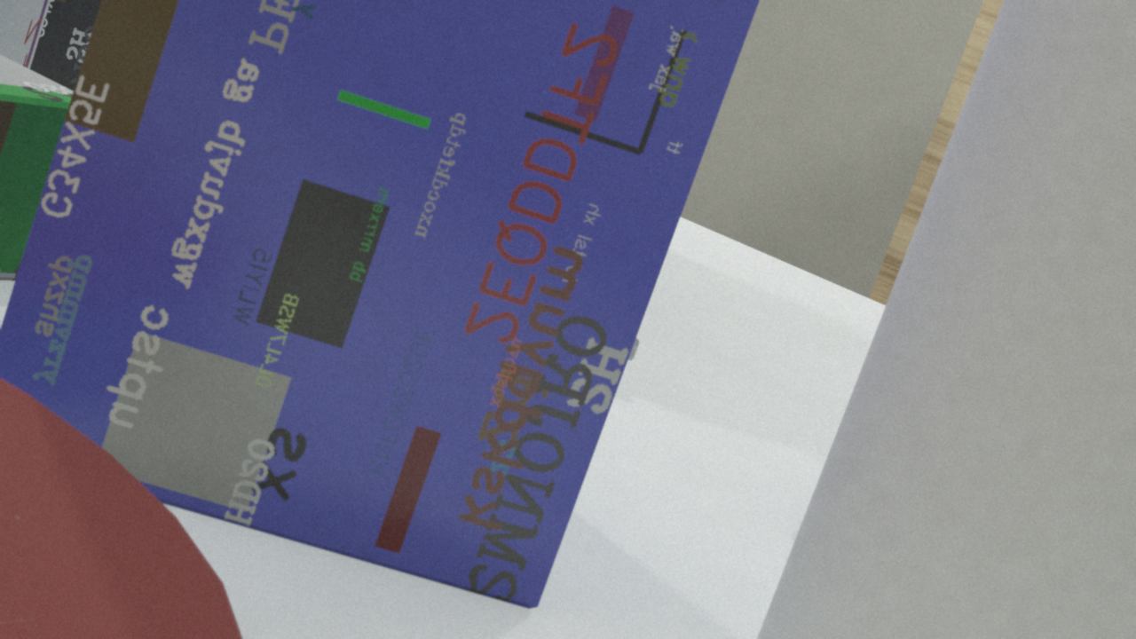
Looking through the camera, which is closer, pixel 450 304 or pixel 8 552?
pixel 8 552

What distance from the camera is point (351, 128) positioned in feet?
0.901

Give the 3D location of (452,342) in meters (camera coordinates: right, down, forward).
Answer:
(-0.014, 0.003, 0.282)

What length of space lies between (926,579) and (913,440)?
0.014m

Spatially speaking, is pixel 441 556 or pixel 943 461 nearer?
pixel 943 461

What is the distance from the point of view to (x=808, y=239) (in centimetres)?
332.4

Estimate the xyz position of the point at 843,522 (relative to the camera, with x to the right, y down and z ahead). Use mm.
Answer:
(28, 21, 238)

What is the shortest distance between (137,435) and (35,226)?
0.028 meters

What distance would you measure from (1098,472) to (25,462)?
10.7 cm

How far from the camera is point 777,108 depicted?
333.8cm

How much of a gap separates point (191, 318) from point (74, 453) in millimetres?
37

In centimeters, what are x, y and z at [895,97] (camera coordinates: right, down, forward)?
(45.3, -30.8, 326.2)

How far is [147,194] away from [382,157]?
0.090 feet

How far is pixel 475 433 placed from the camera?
0.937ft

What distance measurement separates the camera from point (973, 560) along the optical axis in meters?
0.221

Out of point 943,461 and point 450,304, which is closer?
point 943,461

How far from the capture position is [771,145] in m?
3.344

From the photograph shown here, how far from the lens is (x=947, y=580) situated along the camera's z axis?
0.223 metres

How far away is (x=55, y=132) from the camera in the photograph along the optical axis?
0.350 metres

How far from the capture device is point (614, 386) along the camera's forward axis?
0.286m
